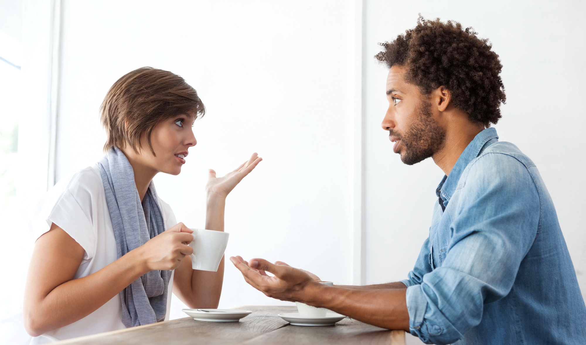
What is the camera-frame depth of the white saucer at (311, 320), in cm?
104.4
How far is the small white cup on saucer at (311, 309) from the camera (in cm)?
108.2
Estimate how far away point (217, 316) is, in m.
1.069
